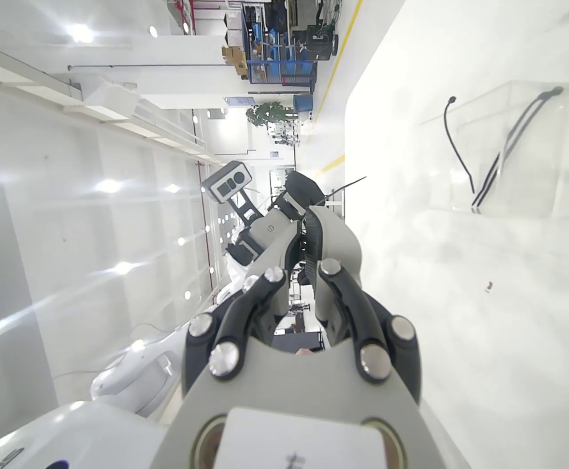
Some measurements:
* **the surface at (315, 103) distance to camera:** 470 centimeters
* **the surface at (264, 149) distance to camera:** 657 centimeters
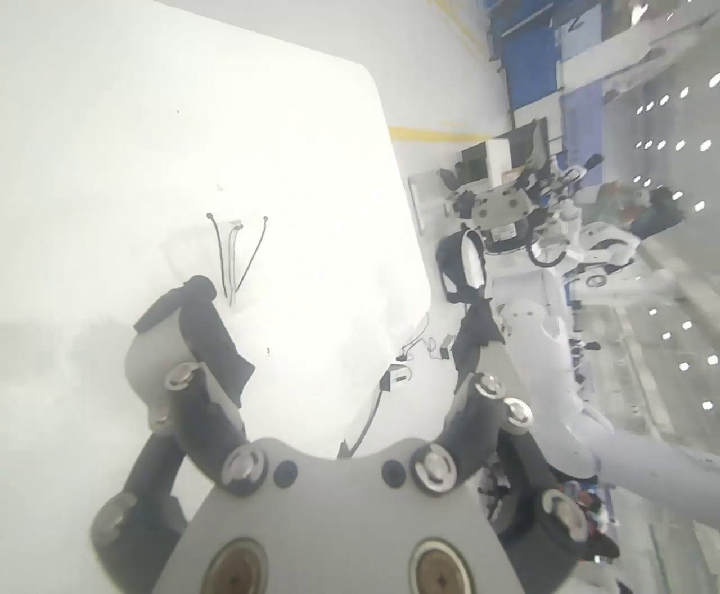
* **the surface at (431, 202) distance to camera:** 237 centimeters
* **the surface at (175, 94) distance to camera:** 27 centimeters
